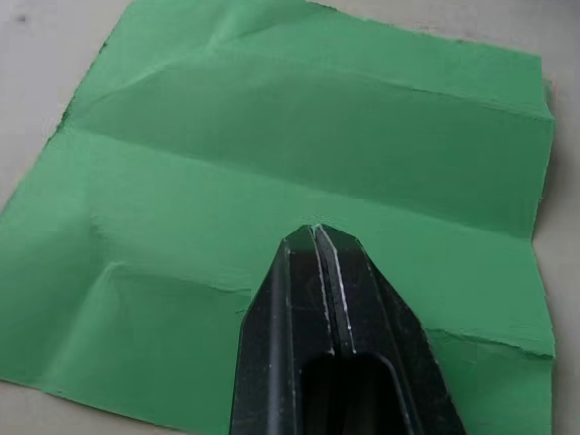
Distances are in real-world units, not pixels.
The distance of pixel 24,173 from pixel 450,39 is about 153 mm.
Pixel 459,246 and pixel 134,198 are 90 mm apart.
Seen from the camera, of pixel 107,385 and pixel 134,198 the further one is pixel 134,198.
The distance from the camera to pixel 73,290 is 96 mm.
As for pixel 24,173 and pixel 450,39, the farther away is pixel 450,39.
